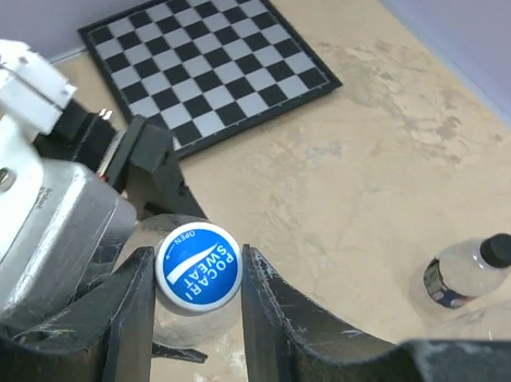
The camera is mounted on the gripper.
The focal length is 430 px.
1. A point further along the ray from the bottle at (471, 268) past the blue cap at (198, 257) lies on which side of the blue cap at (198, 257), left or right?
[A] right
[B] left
B
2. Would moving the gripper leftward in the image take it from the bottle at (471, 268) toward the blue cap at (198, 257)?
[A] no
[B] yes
B
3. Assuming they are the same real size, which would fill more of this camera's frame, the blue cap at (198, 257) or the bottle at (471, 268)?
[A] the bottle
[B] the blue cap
B
